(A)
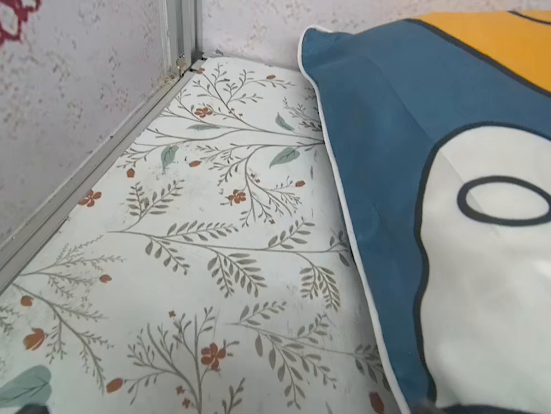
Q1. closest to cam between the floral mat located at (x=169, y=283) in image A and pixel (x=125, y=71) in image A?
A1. the floral mat located at (x=169, y=283) in image A

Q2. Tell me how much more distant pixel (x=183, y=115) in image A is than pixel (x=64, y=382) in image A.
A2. 15.9 centimetres

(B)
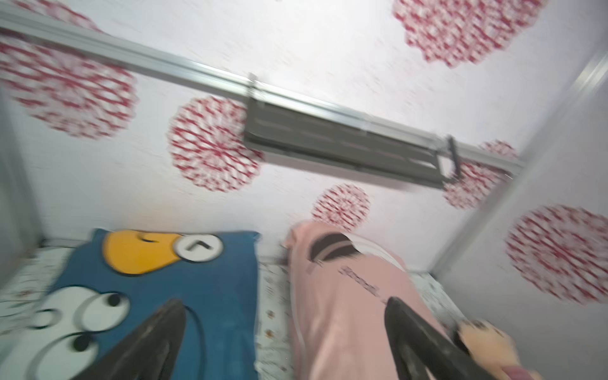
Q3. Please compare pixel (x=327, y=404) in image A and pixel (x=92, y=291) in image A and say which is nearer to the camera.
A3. pixel (x=327, y=404) in image A

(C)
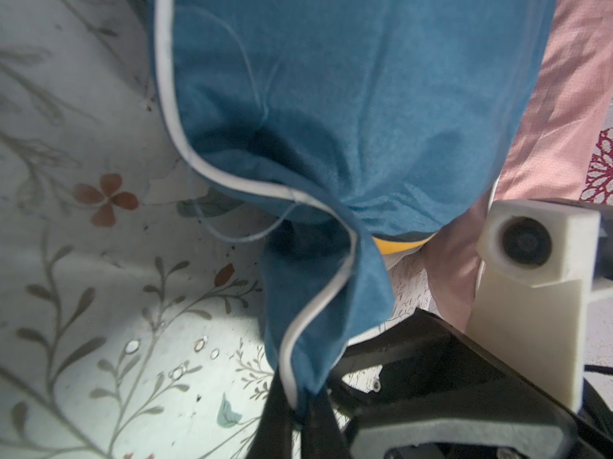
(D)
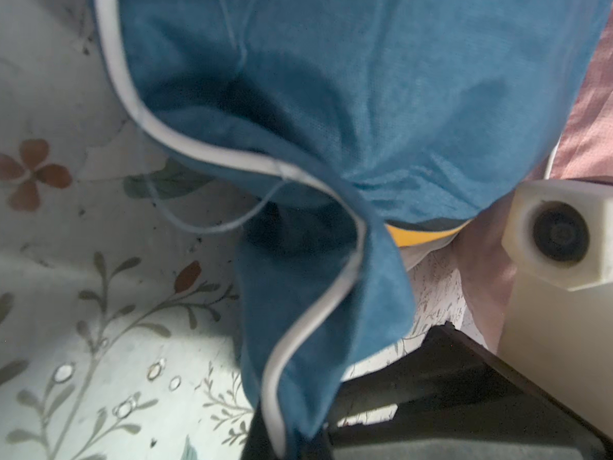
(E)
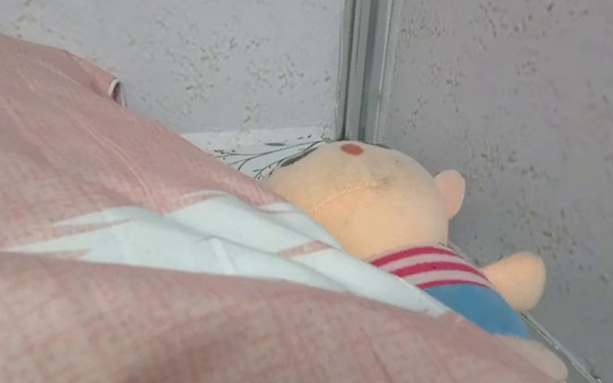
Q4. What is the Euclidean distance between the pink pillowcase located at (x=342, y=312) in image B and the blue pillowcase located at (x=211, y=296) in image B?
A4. 23.0 centimetres

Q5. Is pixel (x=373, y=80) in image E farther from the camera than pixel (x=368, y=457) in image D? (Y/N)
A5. Y

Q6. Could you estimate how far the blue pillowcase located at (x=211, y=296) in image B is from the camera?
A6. 35.9 centimetres

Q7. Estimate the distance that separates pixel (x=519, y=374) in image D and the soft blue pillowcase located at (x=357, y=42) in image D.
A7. 14.1 centimetres

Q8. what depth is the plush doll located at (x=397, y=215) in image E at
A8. 23.6 centimetres

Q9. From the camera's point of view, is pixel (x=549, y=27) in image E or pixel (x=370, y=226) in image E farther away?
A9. pixel (x=549, y=27) in image E

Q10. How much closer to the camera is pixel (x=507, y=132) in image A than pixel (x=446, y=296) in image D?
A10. 19.1 centimetres

